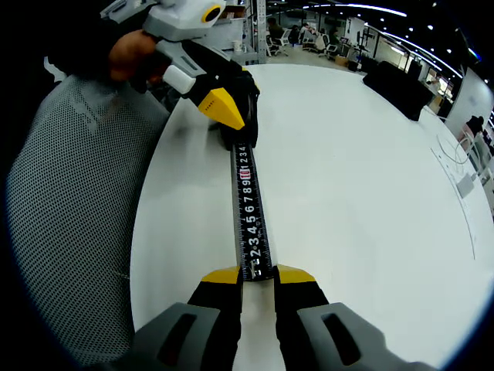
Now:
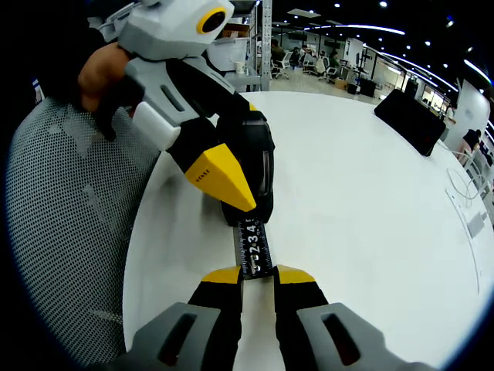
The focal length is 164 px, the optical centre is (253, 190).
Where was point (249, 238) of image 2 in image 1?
[242, 154]
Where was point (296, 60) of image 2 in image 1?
[295, 38]
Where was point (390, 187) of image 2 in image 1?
[366, 133]
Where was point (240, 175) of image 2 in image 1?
[233, 105]
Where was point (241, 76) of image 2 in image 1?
[239, 54]
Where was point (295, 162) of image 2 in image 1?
[280, 112]
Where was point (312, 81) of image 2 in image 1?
[312, 58]
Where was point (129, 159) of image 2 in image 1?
[145, 119]
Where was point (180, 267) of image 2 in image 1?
[188, 182]
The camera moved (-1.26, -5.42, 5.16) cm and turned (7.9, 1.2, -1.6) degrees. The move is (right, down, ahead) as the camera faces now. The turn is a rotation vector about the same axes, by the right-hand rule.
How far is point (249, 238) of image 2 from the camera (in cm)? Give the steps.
Match in image 1: (242, 154)
Lens distortion: small
Corrected for the turn = (242, 154) rotated by (-7.9, -1.2, 1.6) degrees = (239, 177)
Shift in y = 177 - 238 = -61 px
Pixels from centre = 177 - 190 = -13 px
Depth = (focal length * move down - pixels from centre * move ahead) / shift = (164 * (-5.42) - (-13) * 5.16) / (-61) = (-888.88 - (-67.08)) / (-61) = -821.8 / (-61) = 13.5 cm
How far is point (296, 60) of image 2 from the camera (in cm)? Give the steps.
Match in image 1: (295, 38)
Lens distortion: too large to triangulate
Depth ~ 351.8 cm
